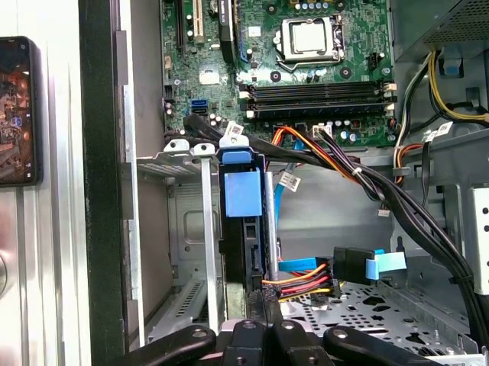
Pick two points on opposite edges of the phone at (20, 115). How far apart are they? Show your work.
Physical span ≈ 16.5 cm
Opposite edges: (20, 36), (20, 185)
Span in pixels = 185 - 36 = 149 px
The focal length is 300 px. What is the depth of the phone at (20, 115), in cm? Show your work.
Distance from the camera = focal length · physical span / span in pixels = 300 · 16.5 / 149 = 33.2 cm
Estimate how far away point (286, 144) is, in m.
0.318
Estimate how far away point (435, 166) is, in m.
0.255
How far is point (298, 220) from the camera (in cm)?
33.2
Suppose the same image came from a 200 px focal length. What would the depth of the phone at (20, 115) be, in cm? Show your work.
Distance from the camera = focal length · physical span / span in pixels = 200 · 16.5 / 149 = 22.1 cm
